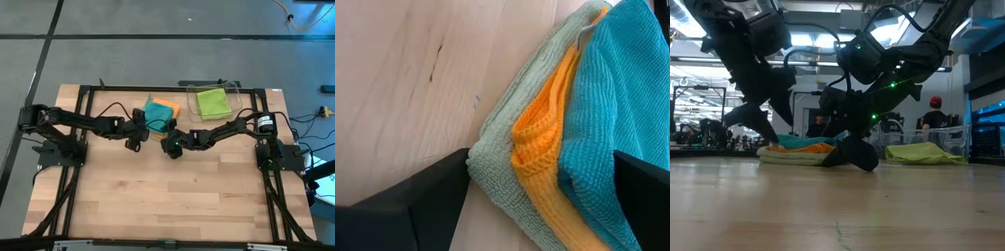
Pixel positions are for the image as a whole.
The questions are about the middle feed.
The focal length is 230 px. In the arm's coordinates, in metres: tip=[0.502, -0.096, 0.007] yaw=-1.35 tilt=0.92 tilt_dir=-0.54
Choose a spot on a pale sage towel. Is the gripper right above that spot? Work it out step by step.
Pale sage towel: pixel (493, 162)
Going straight down, the gripper lands at: (535, 164)
Offset right in the picture: about -0.023 m
Offset up in the picture: about 0.000 m
Picture right, in the arm's axes = (cos(yaw), sin(yaw)) = (cos(-1.35), sin(-1.35)) = (0.219, -0.976)
Picture up, in the arm's axes = (-sin(yaw), cos(yaw)) = (0.976, 0.219)
Move = offset right * picture right + offset up * picture up = -0.023 * (0.219, -0.976) + 0.000 * (0.976, 0.219) = (-0.005, 0.022) m
Goal = tip + move = (0.502, -0.096) + (-0.005, 0.022) = (0.497, -0.074) m
Length of the move = sqrt((-0.005)^2 + 0.022^2) = 0.023 m
Lined up (within 0.02 m)? 0.023 >= 0.02, so no
